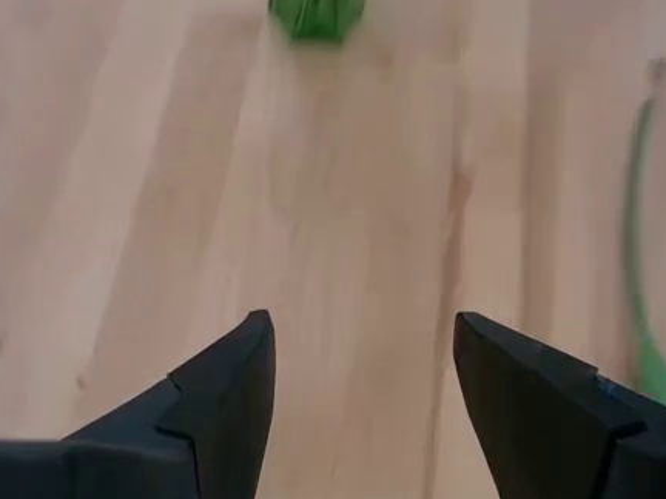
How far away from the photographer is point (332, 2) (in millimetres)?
322

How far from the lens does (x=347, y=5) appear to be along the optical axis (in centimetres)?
32.9

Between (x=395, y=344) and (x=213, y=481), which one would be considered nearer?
(x=213, y=481)

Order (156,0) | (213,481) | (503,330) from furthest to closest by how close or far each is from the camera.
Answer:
(156,0) > (503,330) > (213,481)

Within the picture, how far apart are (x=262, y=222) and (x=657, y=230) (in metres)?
0.25

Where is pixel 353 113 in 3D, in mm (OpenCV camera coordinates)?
(13, -89, 328)

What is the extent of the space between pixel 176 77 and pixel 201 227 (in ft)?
0.35

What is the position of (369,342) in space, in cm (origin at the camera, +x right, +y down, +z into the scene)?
(2.0, 5.3, 28.4)

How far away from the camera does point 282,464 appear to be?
25.9 cm

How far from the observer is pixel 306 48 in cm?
34.0

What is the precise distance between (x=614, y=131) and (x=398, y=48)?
0.16 m

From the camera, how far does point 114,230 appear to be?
28.7 cm

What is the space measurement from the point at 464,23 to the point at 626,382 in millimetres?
261

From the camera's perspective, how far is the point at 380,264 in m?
0.30

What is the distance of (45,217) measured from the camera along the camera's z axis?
285 mm

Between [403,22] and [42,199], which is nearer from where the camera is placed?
[42,199]

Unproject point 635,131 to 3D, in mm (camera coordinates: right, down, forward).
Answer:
(208, -81, 349)

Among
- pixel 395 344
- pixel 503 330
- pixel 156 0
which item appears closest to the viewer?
pixel 503 330

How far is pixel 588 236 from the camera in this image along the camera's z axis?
32.0 centimetres

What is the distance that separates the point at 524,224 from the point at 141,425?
297 millimetres

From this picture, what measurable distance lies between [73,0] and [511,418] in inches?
14.90

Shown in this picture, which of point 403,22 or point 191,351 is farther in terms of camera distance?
point 403,22

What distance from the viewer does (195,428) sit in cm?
6.0
